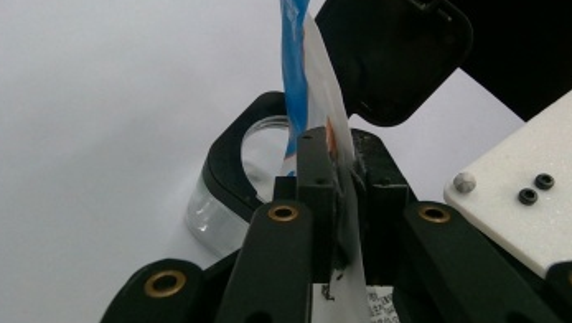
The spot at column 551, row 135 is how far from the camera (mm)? 112 millimetres
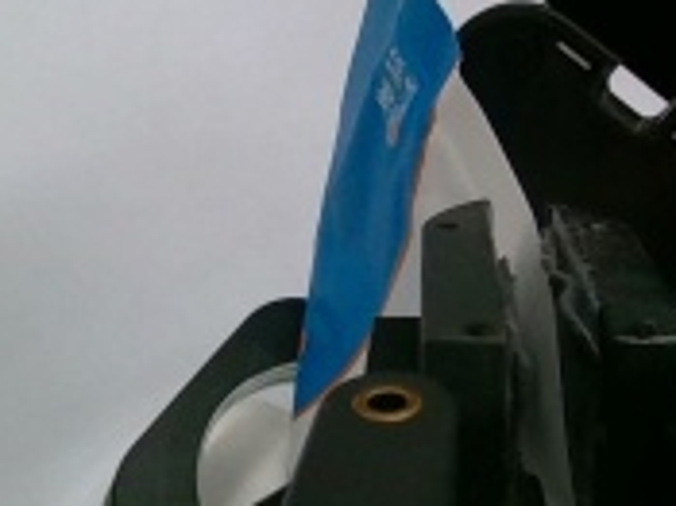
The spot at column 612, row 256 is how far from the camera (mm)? 93 millimetres
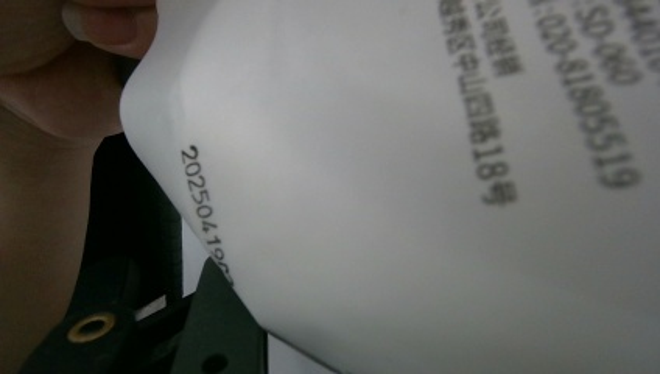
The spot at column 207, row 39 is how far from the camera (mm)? 66 millimetres
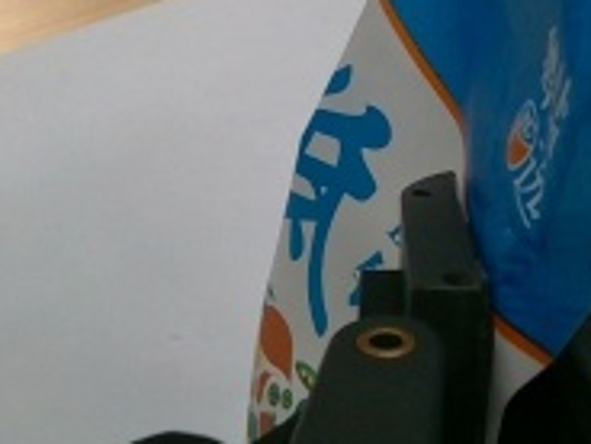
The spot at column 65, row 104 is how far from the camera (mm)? 325 millimetres
